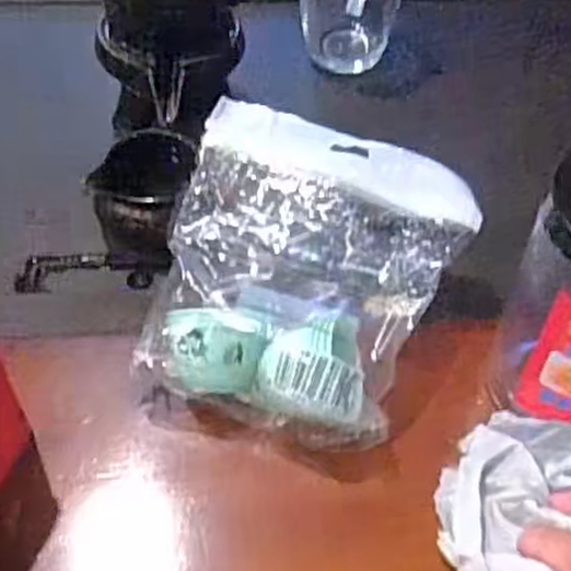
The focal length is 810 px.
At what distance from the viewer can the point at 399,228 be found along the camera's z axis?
475mm

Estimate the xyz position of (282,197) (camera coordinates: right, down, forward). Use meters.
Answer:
(-0.002, -0.053, 0.489)

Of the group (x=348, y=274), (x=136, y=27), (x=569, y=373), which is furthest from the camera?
(x=136, y=27)

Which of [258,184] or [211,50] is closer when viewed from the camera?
[258,184]

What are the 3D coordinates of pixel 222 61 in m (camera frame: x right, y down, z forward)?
(-0.045, -0.161, 0.582)

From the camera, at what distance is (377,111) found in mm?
668

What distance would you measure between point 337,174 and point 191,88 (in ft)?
0.46

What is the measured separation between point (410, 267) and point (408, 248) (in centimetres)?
1.2

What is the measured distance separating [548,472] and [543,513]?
30 mm

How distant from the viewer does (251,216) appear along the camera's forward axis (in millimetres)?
488

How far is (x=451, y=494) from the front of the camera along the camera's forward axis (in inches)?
16.36

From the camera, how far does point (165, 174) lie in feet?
1.84

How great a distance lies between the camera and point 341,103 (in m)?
0.67

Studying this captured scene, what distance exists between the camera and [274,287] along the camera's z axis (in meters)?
0.45

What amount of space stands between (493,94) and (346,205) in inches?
10.30

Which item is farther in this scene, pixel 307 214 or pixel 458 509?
pixel 307 214

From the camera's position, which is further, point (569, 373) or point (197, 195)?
point (197, 195)

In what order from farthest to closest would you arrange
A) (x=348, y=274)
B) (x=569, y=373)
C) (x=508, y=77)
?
(x=508, y=77), (x=348, y=274), (x=569, y=373)

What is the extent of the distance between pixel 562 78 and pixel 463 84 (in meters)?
0.09

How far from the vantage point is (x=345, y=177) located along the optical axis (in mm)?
488

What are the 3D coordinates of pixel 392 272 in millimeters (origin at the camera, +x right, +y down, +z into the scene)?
(62, -7, 469)

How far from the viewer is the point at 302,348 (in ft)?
1.39

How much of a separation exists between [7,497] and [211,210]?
0.46m
